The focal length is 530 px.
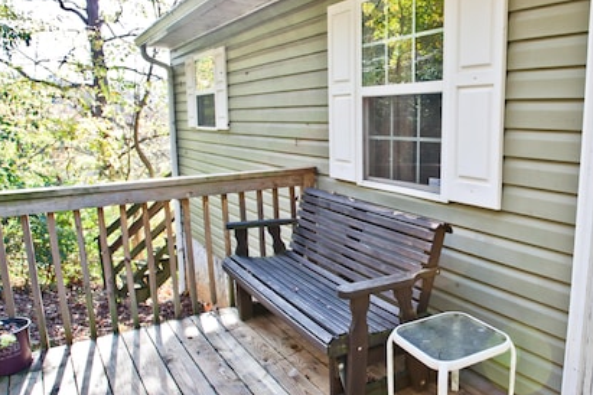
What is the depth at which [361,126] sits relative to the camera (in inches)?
135

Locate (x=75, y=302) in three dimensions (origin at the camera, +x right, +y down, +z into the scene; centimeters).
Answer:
(-308, 150, 770)

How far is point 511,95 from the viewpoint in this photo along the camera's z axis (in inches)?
92.3

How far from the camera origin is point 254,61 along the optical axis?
524 centimetres

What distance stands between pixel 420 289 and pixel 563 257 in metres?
0.68

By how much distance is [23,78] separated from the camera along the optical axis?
10.8m

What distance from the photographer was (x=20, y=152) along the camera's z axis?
9.13 meters

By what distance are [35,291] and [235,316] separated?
120 cm

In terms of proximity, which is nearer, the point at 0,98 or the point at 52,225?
the point at 52,225

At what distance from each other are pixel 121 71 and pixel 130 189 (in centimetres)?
941

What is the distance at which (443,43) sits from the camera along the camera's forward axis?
2691mm

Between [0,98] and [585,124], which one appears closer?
[585,124]

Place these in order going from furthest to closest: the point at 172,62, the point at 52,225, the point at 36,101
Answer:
the point at 36,101, the point at 172,62, the point at 52,225

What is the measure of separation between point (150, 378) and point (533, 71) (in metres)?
2.41

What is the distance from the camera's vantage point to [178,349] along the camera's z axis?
123 inches

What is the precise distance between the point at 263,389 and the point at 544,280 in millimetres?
1457

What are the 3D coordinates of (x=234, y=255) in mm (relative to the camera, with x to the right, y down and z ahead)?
(-417, 408, 3658)

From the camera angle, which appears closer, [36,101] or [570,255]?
[570,255]

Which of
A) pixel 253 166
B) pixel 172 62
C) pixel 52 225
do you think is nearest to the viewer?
pixel 52 225

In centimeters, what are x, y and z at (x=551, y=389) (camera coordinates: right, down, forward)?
(115, 87, 220)

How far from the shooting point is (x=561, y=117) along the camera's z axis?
2.12 m

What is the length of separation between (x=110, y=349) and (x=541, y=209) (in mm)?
2534

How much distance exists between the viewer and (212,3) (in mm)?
4678
